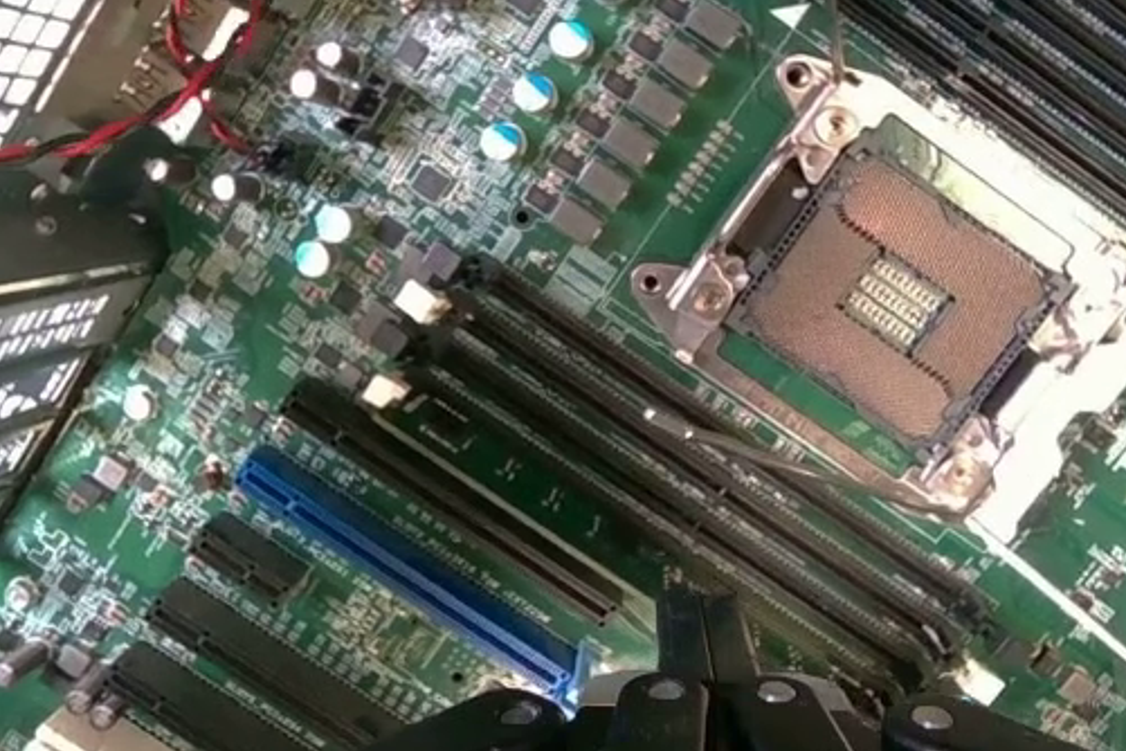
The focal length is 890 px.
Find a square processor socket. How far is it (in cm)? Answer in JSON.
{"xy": [886, 295], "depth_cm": 20.1}
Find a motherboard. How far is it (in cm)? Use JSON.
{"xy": [587, 297], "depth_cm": 20.4}
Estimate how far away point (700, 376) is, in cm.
20.5
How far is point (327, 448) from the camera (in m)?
0.211
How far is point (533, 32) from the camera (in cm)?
19.6
